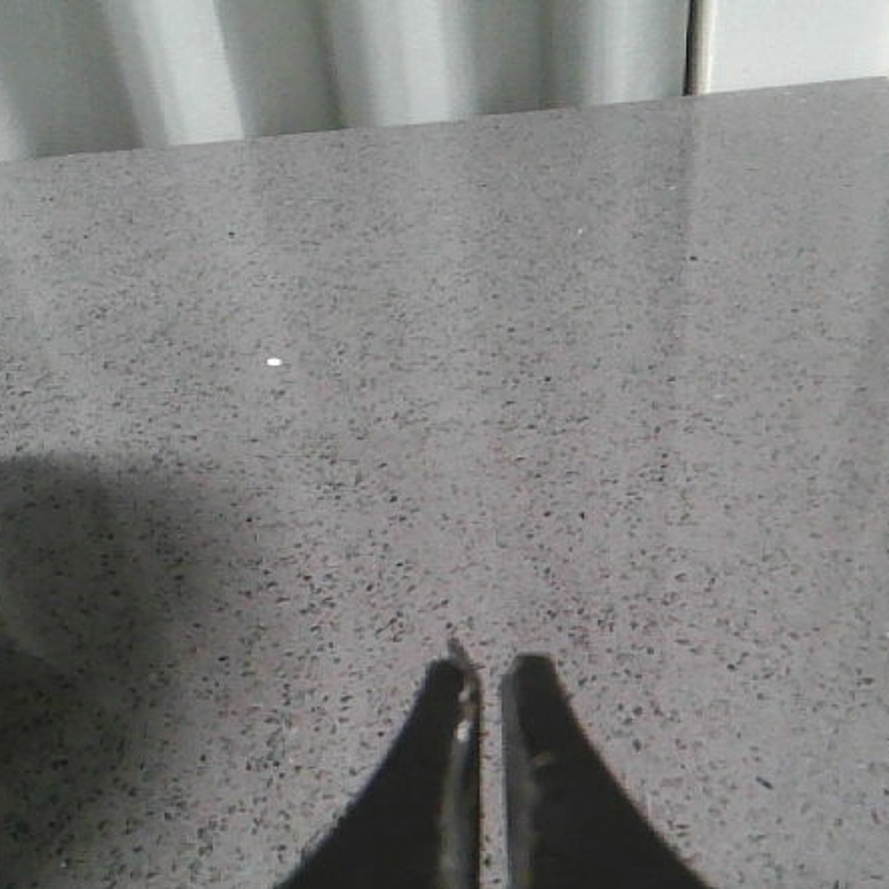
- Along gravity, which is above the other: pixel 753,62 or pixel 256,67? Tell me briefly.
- It's pixel 256,67.
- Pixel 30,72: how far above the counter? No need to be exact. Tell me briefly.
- It's 45 millimeters up.
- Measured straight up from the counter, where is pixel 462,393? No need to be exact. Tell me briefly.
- It's 0 millimeters up.
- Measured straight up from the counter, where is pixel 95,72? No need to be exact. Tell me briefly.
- Its height is 39 millimeters.
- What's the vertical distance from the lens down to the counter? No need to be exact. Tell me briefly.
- The camera is at 213 millimeters.
